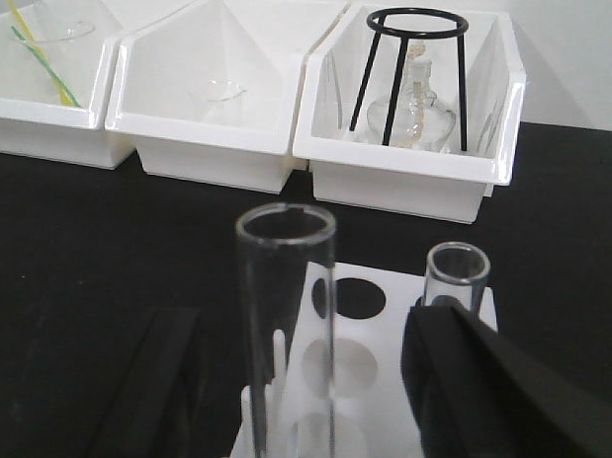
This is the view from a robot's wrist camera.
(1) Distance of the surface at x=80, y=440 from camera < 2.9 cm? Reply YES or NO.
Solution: NO
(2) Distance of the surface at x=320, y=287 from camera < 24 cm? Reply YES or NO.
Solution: YES
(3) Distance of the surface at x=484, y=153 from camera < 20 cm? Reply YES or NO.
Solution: NO
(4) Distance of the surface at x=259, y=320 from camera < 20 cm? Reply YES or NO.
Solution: YES
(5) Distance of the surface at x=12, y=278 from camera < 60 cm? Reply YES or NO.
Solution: YES
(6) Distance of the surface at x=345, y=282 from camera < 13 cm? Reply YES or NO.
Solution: NO
